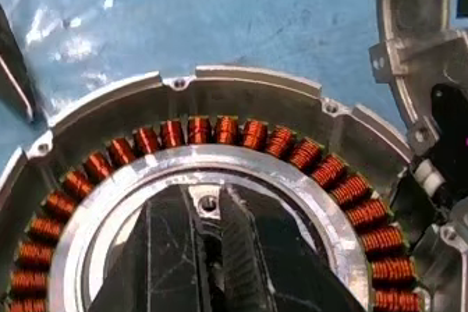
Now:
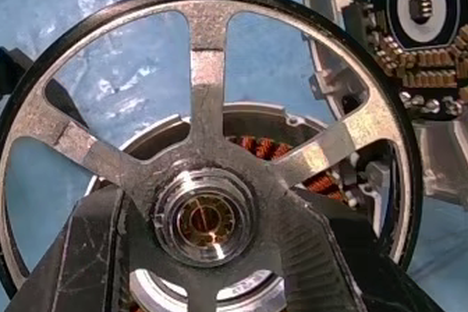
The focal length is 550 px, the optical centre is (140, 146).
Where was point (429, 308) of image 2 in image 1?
on the gripper
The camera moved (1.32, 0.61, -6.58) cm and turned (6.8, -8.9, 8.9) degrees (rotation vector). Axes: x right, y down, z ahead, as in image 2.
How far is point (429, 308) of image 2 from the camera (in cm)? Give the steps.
Same point in image 1: it moves with the camera, so can't triangulate
Estimated depth: about 6.7 cm
